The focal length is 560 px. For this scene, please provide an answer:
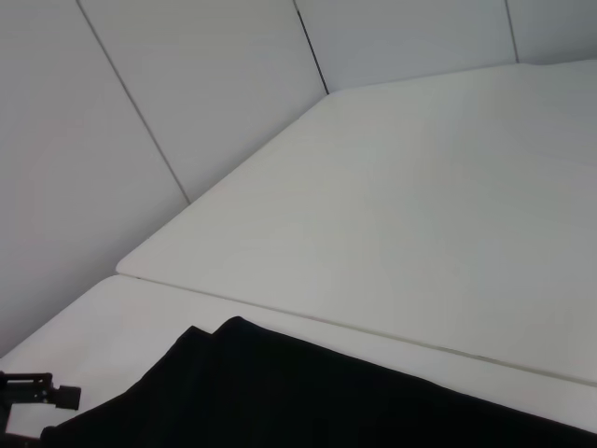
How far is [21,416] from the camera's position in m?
0.59

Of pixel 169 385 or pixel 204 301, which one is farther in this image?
pixel 204 301

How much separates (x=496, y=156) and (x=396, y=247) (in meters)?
0.19

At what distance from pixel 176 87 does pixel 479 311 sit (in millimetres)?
641

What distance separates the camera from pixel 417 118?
865 mm

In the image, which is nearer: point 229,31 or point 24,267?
point 24,267

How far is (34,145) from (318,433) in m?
0.58

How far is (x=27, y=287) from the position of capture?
0.80 m

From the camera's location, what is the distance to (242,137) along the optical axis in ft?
3.36

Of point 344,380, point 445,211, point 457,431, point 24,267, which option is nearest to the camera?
point 457,431

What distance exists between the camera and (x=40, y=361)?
678 mm

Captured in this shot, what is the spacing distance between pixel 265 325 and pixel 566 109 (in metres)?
0.46

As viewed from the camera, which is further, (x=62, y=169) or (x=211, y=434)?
(x=62, y=169)

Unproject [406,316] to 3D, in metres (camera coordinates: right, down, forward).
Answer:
(0.089, 0.080, 0.494)

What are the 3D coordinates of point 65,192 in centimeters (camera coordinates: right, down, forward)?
(-34.1, -4.7, 81.6)

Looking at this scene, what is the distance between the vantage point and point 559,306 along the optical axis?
17.21 inches

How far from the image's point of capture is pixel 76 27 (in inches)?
31.31

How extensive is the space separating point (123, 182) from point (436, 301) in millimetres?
563

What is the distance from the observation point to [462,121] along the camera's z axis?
2.587 feet

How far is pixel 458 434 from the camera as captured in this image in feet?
1.23

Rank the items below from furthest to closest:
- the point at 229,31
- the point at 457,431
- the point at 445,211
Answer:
the point at 229,31 > the point at 445,211 > the point at 457,431

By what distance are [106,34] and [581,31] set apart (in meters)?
0.67

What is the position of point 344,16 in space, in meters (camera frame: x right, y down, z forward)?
(0.071, -0.369, 1.002)
